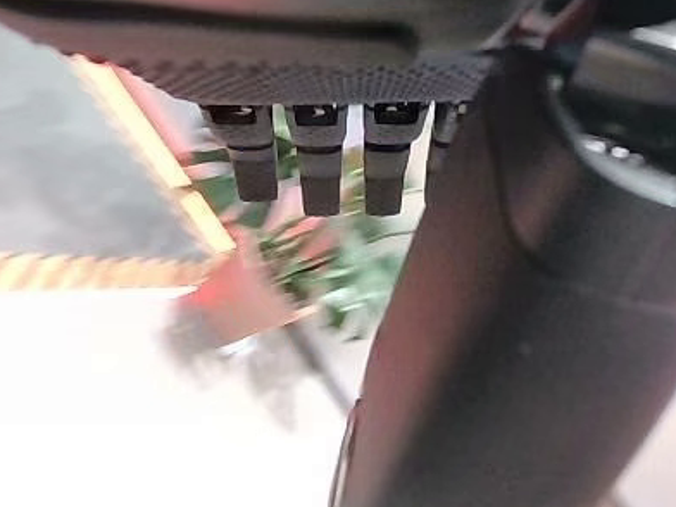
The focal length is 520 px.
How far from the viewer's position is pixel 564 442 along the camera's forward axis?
6.6 centimetres

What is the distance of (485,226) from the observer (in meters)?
0.061

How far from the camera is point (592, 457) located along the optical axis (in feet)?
0.218

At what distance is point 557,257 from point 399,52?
2.9 cm

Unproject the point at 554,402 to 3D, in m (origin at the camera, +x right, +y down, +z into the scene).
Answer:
(0.026, 0.018, 0.063)

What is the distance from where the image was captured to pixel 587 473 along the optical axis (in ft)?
0.223

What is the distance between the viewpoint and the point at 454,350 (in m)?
0.067

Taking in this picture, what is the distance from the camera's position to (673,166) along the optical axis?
55 mm

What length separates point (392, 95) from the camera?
0.079 metres

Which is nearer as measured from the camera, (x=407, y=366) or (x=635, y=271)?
(x=635, y=271)

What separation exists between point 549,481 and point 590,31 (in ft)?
0.180

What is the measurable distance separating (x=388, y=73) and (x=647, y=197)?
3.6 centimetres

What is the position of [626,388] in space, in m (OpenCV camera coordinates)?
(0.033, 0.015, 0.060)

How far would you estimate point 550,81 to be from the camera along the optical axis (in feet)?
0.179

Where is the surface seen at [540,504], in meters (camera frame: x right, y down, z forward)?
(0.027, 0.034, 0.072)

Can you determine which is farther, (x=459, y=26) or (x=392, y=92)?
(x=392, y=92)

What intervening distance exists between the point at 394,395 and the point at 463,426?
1.2 cm

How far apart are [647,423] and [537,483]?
0.052ft

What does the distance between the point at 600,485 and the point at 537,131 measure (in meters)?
0.047

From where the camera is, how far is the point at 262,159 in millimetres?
152
